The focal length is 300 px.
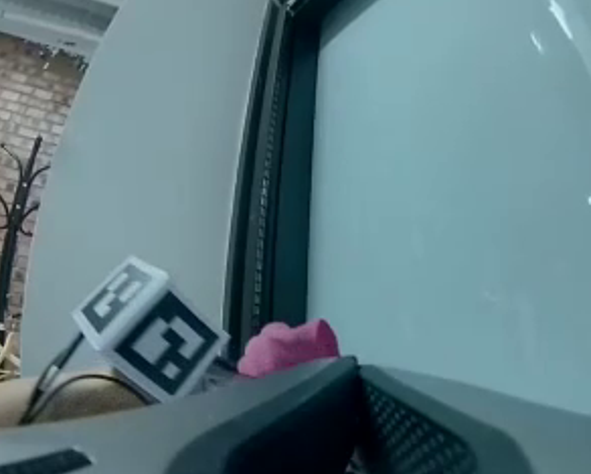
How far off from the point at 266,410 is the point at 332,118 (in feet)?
1.435

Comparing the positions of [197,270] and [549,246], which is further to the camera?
[197,270]

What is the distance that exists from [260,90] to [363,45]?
189 mm

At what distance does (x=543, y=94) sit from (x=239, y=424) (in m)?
0.302

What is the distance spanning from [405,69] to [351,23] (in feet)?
0.646

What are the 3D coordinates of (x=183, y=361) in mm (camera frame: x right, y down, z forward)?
(-75, 81, 194)

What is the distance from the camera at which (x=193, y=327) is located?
202 mm

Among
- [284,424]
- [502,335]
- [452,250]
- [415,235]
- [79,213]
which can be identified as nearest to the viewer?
[284,424]

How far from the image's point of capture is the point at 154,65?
43.8cm

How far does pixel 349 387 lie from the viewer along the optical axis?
0.327ft

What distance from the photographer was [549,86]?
0.185 meters

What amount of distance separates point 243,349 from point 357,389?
1.077ft

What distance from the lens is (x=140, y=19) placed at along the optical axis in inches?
16.82

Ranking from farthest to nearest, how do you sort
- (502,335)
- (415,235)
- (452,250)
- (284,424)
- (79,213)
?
(79,213), (415,235), (452,250), (502,335), (284,424)

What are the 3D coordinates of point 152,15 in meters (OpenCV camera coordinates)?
(-0.260, -0.371, 0.439)

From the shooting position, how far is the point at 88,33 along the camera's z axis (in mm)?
1371

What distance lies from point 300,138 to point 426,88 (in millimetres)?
217

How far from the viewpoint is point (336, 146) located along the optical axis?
0.426 metres

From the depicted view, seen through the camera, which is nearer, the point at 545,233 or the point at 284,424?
the point at 284,424

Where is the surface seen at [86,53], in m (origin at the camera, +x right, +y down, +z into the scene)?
(-1.219, -0.987, 1.423)

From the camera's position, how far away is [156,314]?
7.46 inches

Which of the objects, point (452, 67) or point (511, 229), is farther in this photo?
point (452, 67)

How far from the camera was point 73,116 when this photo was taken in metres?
0.371
